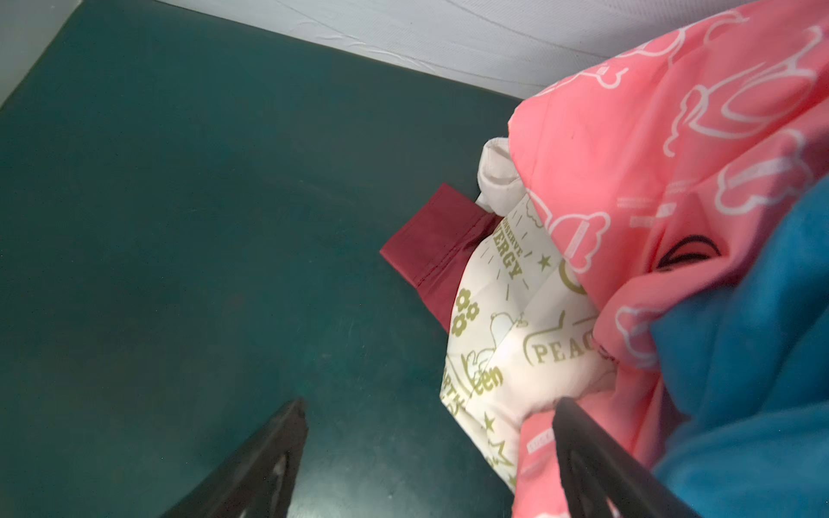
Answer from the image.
- the blue cloth seen at (740, 381) left-right offset relative to the gripper (inches): 4.2 right
- fingertip-to-cream printed cloth seen at (515, 350) lateral offset (inches): 2.5 right
- end effector approach offset of the cream printed cloth seen at (515, 350) (inches): 3.1
